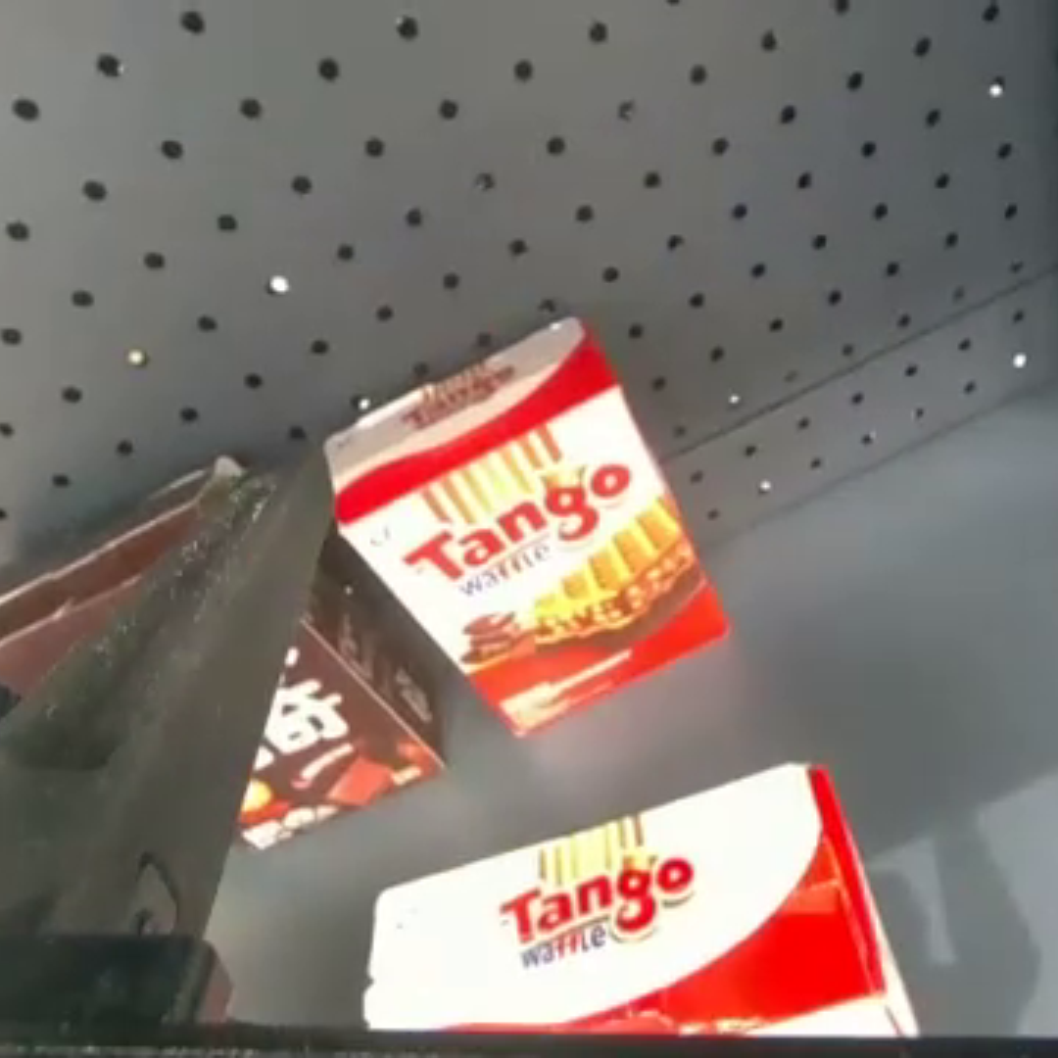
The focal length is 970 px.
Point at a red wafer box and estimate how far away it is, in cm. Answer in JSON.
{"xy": [506, 512], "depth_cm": 31.7}
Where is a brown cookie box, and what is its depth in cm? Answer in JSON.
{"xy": [351, 733], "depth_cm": 36.8}
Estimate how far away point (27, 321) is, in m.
0.29
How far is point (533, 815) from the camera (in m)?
0.37
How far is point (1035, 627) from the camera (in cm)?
35.1
